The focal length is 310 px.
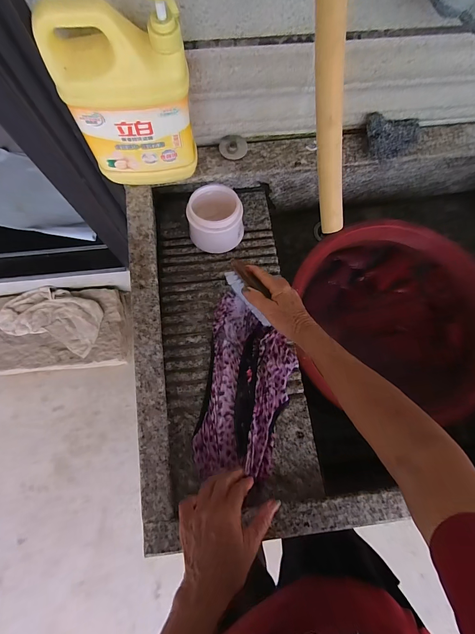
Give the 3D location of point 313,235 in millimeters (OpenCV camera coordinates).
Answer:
(173, -185, 704)

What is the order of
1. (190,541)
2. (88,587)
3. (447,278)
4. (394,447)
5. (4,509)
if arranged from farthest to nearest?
1. (4,509)
2. (88,587)
3. (447,278)
4. (190,541)
5. (394,447)

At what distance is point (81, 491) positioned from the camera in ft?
3.662

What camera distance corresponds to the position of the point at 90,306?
1089mm

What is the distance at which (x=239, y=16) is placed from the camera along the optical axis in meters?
0.357

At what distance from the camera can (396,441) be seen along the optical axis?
307 millimetres

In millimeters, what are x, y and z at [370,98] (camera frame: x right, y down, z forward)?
(202, -331, 467)

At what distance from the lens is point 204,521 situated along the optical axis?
34.3 cm

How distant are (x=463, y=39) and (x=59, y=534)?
1601mm

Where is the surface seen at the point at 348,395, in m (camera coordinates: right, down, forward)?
(0.129, 0.091, 0.358)

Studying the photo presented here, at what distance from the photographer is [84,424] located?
1.116m

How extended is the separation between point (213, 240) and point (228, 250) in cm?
3.8

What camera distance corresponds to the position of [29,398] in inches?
44.35

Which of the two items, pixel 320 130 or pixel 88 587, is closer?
pixel 320 130

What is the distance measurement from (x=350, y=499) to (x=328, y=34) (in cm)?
48.0

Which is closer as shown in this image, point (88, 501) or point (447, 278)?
point (447, 278)

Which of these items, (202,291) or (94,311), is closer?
(202,291)

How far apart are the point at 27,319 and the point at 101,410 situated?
16.07 inches

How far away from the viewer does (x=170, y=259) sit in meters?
0.573

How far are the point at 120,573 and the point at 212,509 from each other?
92.0cm

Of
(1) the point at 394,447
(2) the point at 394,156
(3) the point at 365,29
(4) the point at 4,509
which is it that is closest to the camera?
(1) the point at 394,447

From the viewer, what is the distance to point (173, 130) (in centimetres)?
39.9

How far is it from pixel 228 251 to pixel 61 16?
1.160 feet
